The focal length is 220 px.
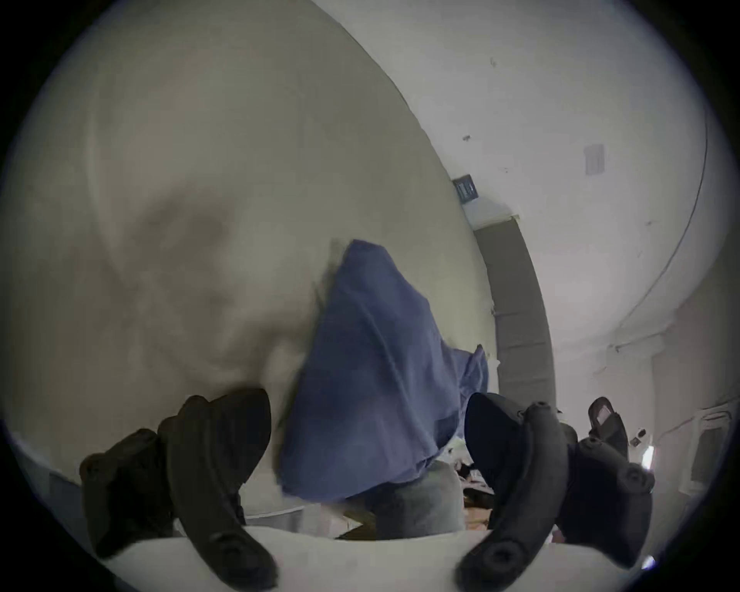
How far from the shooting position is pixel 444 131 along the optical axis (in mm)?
832

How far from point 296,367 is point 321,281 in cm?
5.9

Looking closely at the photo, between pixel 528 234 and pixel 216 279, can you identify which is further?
pixel 528 234

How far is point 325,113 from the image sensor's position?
17.9cm

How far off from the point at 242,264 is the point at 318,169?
0.363 ft

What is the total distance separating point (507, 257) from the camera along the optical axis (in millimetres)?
1055

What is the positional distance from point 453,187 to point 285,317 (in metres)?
1.11

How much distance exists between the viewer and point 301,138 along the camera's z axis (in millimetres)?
147

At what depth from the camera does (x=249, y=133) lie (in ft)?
0.35

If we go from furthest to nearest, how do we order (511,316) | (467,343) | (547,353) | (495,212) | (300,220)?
(495,212) > (511,316) > (547,353) > (467,343) > (300,220)

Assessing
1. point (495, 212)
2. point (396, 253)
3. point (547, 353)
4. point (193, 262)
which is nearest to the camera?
point (193, 262)

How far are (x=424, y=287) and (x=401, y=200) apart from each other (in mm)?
131

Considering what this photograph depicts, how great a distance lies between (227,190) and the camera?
9.6 centimetres

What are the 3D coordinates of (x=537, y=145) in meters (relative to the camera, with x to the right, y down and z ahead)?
(0.882, -0.801, 0.747)

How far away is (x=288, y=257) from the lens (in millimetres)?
126

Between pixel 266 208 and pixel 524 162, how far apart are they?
136.3 cm

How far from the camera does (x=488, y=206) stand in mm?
1192

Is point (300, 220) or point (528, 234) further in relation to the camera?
point (528, 234)

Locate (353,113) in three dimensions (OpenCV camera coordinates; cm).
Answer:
(-2.4, -25.1, 23.1)

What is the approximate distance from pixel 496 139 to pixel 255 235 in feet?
4.10

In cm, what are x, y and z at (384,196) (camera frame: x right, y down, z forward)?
(1.8, -12.6, 25.5)

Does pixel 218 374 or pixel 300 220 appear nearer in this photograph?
pixel 218 374

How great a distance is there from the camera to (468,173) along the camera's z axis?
1023 millimetres
